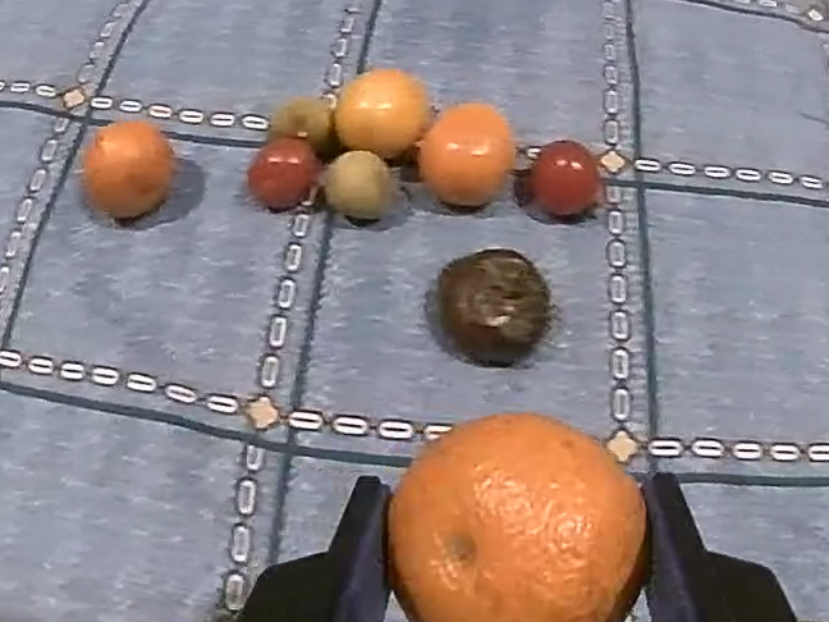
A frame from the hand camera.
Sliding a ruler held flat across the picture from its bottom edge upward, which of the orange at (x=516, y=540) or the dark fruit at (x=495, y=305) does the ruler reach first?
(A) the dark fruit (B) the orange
(B) the orange
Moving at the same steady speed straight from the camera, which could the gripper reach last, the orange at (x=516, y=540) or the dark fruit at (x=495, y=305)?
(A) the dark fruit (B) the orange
(A) the dark fruit
